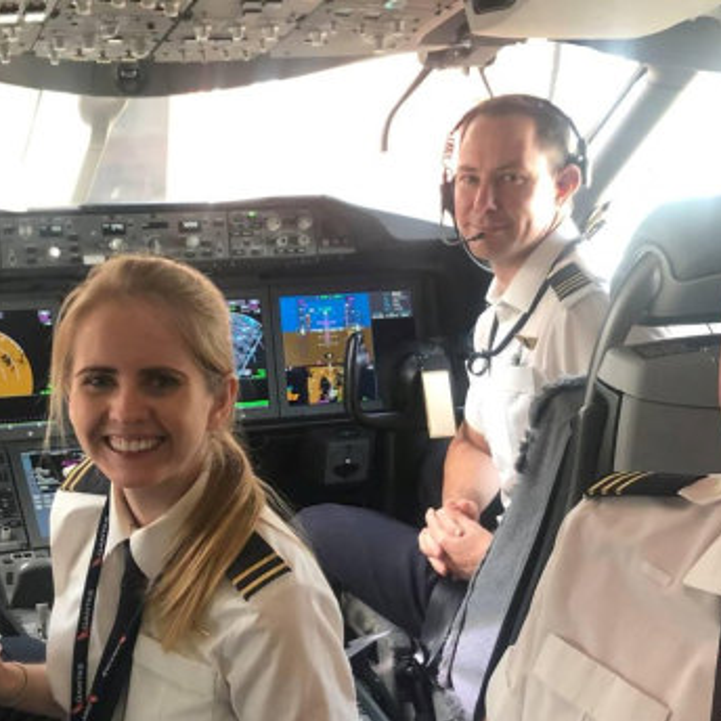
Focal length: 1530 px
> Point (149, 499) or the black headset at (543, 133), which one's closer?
point (149, 499)
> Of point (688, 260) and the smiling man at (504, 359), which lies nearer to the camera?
point (688, 260)
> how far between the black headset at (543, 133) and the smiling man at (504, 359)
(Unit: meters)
0.3 metres
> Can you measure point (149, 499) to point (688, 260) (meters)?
0.6 metres
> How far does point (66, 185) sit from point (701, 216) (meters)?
1.8 metres
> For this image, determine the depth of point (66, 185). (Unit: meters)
3.0 metres
